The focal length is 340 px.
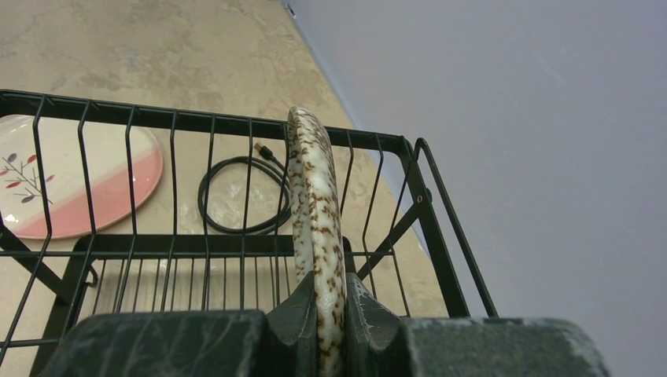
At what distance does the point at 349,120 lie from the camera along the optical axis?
648 mm

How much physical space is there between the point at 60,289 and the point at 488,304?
0.338 meters

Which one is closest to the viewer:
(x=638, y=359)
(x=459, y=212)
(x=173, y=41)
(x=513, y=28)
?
(x=638, y=359)

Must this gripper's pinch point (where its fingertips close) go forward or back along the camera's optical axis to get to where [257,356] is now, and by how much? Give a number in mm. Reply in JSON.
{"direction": "back", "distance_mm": 115}

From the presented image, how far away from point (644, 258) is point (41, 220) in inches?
24.19

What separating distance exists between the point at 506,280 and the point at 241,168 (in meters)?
0.391

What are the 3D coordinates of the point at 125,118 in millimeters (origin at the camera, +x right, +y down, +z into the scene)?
(-130, -46, 206)

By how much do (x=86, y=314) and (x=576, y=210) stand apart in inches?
19.85

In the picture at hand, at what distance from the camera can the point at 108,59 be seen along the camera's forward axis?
56.6 centimetres

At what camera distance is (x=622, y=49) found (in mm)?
281

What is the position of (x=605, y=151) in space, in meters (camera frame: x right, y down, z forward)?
(0.238, -0.037, 0.302)

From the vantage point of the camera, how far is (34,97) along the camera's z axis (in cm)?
18.9

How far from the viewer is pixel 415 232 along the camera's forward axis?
1.743 feet

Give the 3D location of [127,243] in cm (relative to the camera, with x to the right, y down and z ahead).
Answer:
(-21.7, 5.2, 34.6)

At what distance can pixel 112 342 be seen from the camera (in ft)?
0.103

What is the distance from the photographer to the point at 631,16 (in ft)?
0.894

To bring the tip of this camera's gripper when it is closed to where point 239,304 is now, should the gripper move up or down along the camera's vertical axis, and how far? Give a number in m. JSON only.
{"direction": "down", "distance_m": 0.092}

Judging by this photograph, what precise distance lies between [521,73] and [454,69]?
9.4 cm

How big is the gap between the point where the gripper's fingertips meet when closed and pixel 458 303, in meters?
0.092

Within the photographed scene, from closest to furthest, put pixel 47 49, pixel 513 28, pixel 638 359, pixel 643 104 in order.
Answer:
pixel 643 104
pixel 638 359
pixel 513 28
pixel 47 49

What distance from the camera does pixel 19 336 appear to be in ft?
1.065

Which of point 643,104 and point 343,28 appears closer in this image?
point 643,104

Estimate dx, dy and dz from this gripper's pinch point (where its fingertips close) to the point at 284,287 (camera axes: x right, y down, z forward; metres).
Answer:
(-0.065, 0.080, 0.270)

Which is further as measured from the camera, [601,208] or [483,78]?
[483,78]

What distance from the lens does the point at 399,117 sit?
0.544 m

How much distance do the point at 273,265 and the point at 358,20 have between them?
1.470 ft

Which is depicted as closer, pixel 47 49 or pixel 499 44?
pixel 499 44
